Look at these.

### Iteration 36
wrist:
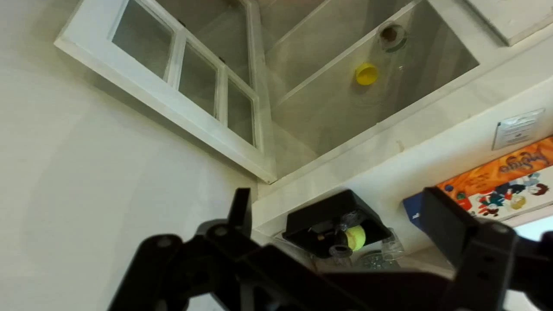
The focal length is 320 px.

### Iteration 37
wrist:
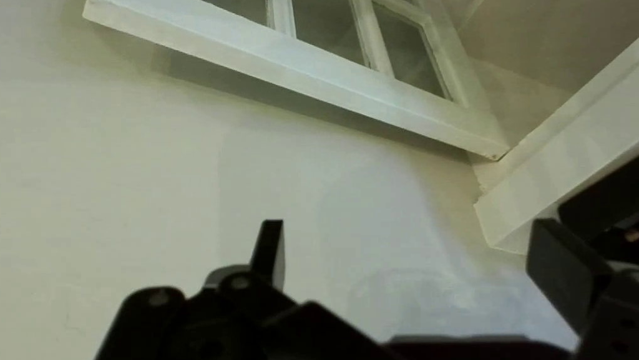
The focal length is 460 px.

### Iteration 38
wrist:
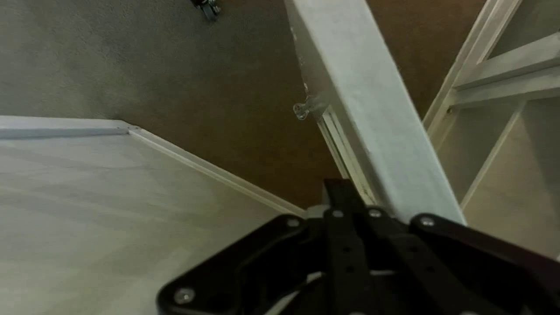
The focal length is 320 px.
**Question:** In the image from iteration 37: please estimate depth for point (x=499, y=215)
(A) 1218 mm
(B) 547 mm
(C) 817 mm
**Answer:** (B) 547 mm

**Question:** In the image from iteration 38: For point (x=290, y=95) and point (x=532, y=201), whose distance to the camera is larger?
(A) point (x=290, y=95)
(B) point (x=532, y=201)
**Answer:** (A) point (x=290, y=95)

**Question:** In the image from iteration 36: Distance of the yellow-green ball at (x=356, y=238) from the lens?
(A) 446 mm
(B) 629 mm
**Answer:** (B) 629 mm

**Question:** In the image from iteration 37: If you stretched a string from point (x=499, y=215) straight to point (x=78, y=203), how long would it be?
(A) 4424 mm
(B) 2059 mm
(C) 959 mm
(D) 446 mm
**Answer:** (D) 446 mm

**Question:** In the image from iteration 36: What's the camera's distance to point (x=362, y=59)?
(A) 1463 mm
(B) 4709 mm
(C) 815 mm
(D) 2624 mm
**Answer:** (C) 815 mm

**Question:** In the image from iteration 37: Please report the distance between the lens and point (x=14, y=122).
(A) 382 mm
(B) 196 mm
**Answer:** (A) 382 mm

